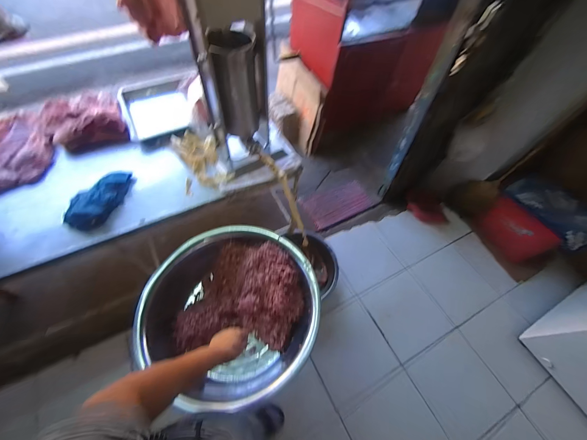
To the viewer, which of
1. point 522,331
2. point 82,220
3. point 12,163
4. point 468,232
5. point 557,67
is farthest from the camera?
point 468,232

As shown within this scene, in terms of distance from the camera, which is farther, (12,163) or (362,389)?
(362,389)

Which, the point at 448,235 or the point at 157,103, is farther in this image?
the point at 448,235

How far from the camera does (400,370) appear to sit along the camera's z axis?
50.15 inches

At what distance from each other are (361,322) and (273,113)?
1557 mm

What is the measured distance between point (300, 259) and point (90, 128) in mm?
996

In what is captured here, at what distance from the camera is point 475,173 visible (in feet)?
5.080

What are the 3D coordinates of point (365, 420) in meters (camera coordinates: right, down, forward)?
(0.338, 0.940, 1.177)

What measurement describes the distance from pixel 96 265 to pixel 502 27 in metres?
2.520

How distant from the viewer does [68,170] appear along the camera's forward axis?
3.307 feet

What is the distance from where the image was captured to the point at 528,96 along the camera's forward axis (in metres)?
1.188

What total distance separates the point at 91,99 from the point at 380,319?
1.757m

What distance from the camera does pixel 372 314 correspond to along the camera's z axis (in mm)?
1390

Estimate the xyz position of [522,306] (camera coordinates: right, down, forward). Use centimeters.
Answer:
(130.3, 49.1, 143.3)

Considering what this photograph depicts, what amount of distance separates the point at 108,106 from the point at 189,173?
510 mm

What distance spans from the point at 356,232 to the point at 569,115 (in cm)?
115.3

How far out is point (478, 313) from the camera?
1.467 m

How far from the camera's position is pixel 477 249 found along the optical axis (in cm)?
161.4

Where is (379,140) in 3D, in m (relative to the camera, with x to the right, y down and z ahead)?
(0.676, -0.620, 1.971)

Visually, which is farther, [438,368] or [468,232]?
[468,232]

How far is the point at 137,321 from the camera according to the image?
803mm

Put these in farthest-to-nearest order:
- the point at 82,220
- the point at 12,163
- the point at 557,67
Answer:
the point at 557,67
the point at 12,163
the point at 82,220

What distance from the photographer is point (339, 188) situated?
192.2cm
